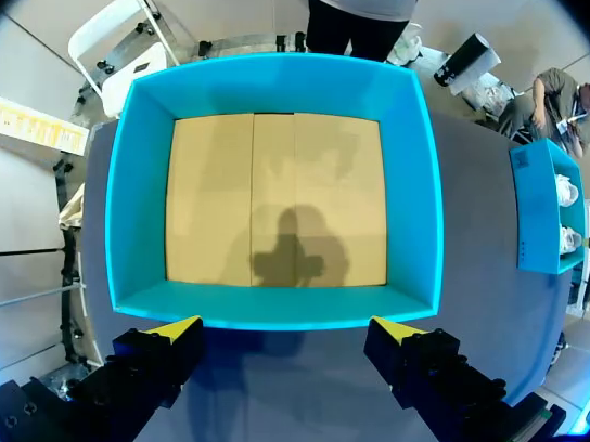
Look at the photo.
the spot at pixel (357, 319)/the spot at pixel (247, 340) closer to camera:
The spot at pixel (357, 319).
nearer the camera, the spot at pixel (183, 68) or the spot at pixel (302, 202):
The spot at pixel (183, 68).
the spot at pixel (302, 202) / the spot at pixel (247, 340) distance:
0.24m.
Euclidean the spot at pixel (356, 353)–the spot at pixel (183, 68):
0.49m.
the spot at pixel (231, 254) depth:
0.33m.
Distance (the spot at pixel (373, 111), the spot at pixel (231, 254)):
0.32m.
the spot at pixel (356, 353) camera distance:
0.34m.
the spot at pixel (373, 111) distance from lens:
0.32m.
